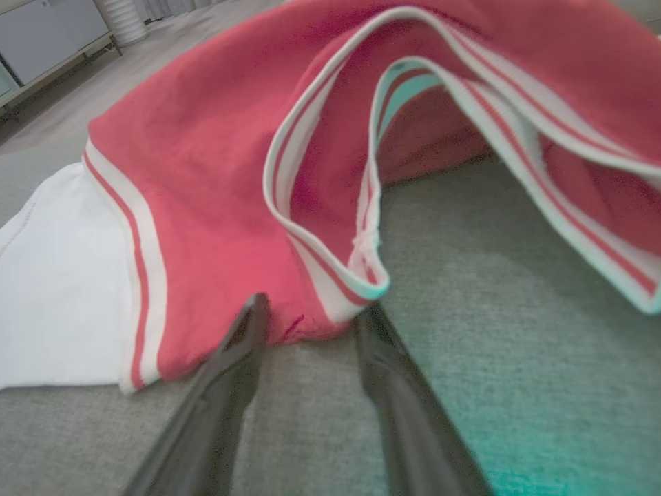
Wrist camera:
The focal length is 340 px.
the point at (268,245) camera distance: 12.8 cm
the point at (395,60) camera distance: 12.1 cm
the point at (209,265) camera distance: 12.5 cm
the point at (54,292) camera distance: 13.2 cm
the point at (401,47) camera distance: 12.0 cm
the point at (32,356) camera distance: 11.2 cm
